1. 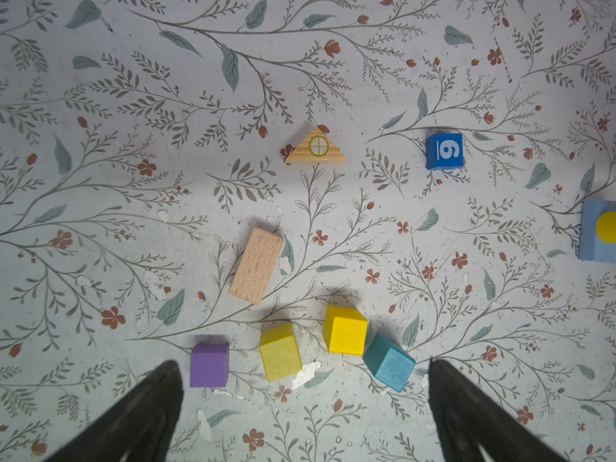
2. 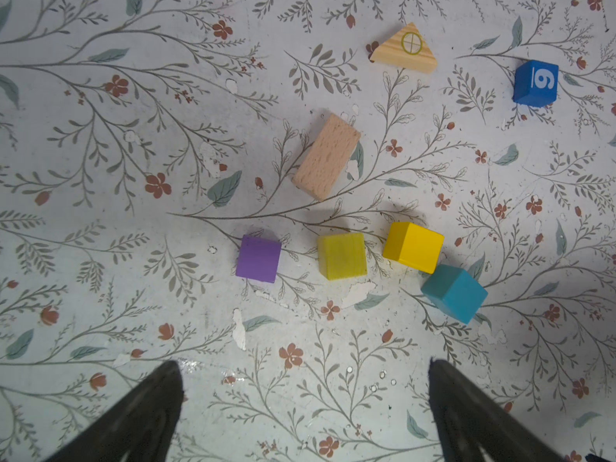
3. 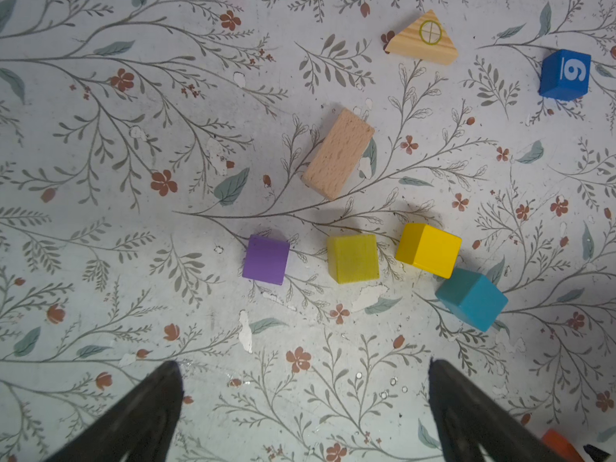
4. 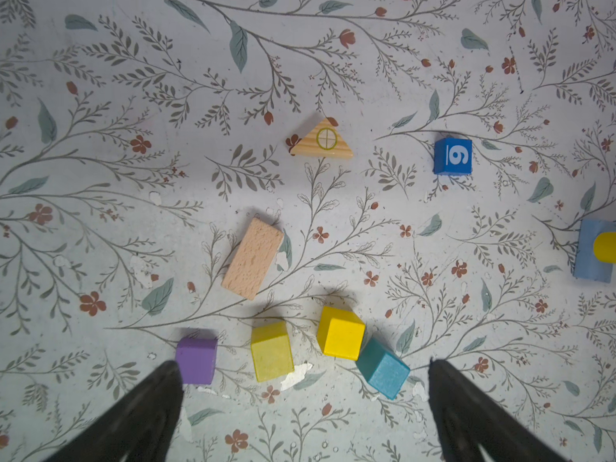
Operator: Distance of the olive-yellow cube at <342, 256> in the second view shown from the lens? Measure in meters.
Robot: Around 0.191 meters.
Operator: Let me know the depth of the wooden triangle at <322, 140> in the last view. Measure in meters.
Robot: 0.227 meters, roughly.
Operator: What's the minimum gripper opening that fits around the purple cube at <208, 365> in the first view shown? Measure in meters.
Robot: Maybe 0.031 meters.
